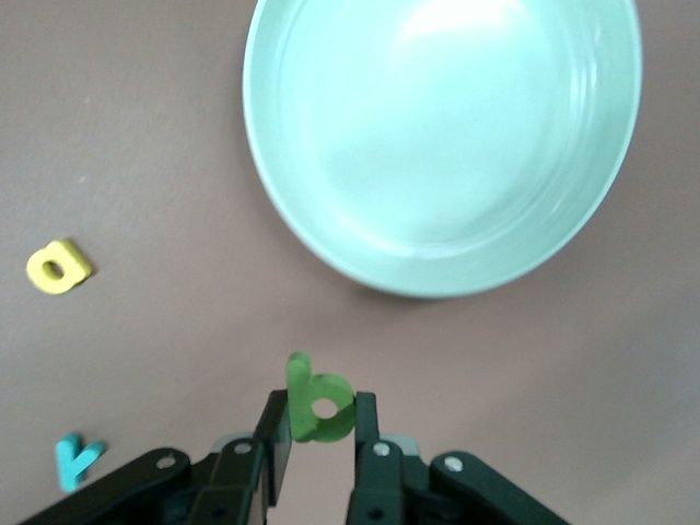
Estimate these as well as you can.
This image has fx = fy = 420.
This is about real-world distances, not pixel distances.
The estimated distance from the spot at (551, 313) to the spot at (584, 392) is 7 cm.
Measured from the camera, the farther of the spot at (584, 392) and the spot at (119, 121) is the spot at (584, 392).
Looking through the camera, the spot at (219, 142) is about 22 cm away.
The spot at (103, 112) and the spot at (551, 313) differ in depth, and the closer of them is the spot at (103, 112).
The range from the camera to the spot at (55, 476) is 26 cm.
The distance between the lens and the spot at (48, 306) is 23 cm.
